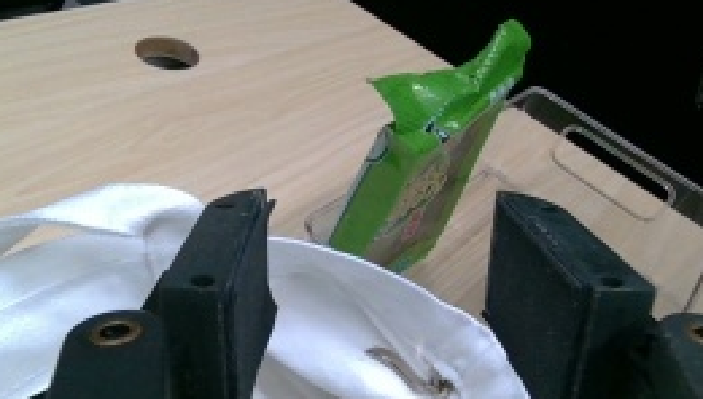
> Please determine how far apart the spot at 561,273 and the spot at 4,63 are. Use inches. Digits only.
16.6
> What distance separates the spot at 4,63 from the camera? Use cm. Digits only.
39.6
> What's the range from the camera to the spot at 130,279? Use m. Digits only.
0.192
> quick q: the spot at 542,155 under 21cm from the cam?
no
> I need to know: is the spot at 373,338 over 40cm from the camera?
no
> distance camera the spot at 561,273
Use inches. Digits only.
3.3
